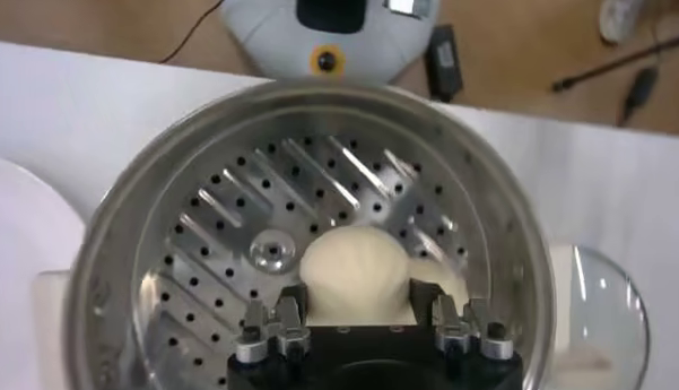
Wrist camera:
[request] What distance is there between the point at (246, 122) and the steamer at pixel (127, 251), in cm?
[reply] 12.0
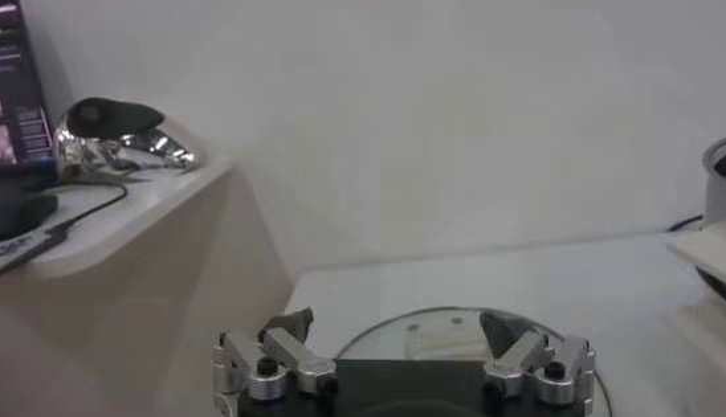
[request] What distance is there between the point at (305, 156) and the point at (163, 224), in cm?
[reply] 26.8
